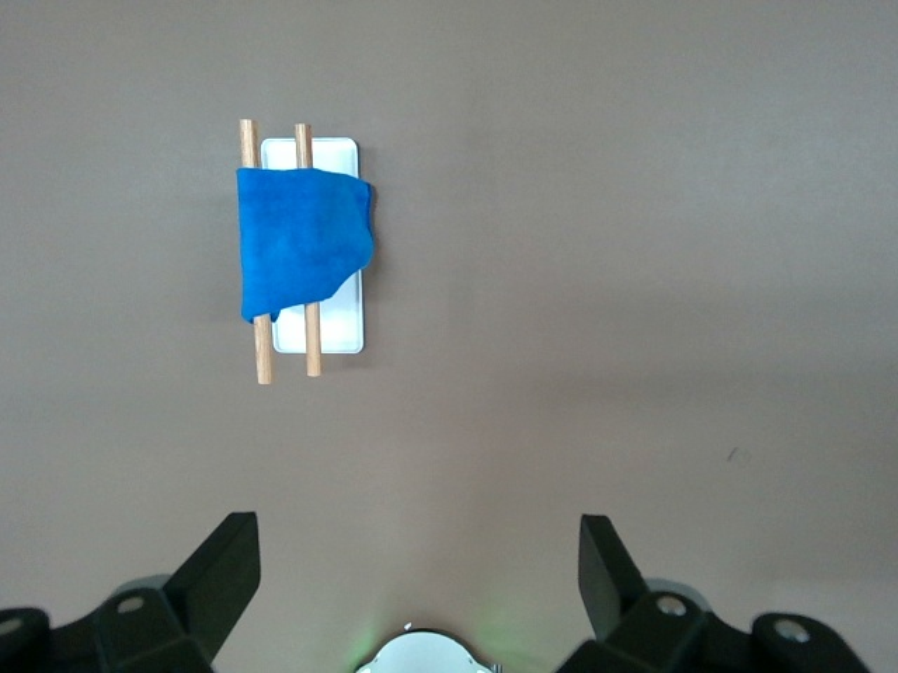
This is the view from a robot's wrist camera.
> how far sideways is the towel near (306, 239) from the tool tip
left by 126 millimeters
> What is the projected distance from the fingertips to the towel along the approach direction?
approx. 352 millimeters
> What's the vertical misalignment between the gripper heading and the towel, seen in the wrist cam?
up by 128 millimeters
